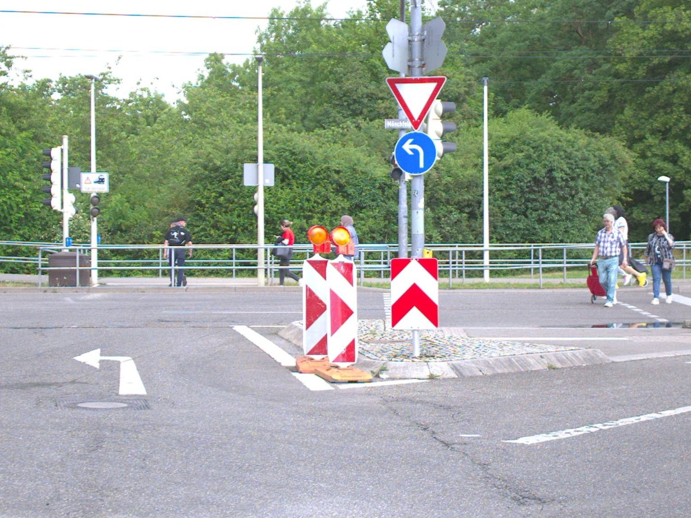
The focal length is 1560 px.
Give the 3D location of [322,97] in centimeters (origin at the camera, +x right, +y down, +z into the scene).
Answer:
(-112, -787, 7647)

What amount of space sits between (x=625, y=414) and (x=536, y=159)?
40.1m

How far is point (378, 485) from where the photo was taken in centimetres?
949

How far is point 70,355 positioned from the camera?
18.4 metres

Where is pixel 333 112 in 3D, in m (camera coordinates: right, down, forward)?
(-0.54, -6.72, 71.70)

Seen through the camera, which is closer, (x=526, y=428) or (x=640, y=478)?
(x=640, y=478)

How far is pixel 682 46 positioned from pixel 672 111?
11.3 ft

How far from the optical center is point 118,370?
16.6 meters

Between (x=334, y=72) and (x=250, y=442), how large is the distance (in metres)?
63.8

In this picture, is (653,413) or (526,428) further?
(653,413)

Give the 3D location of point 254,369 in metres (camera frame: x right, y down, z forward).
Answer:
(-0.99, 1.18, 16.87)

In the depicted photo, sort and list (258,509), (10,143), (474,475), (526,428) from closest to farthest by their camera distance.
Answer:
(258,509) → (474,475) → (526,428) → (10,143)

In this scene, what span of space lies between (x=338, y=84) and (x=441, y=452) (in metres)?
61.8

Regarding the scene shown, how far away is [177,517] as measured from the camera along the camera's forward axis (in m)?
8.39

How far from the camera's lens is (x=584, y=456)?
35.7ft

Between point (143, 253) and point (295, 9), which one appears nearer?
point (143, 253)

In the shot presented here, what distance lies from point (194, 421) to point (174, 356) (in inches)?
231

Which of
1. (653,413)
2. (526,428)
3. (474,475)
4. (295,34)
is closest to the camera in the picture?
(474,475)

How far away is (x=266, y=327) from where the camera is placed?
23.2 metres

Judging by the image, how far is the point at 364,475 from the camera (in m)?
9.92

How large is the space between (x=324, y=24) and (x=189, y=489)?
223 feet

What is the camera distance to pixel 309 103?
71.6 m

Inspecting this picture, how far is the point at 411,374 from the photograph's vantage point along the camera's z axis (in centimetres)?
1609
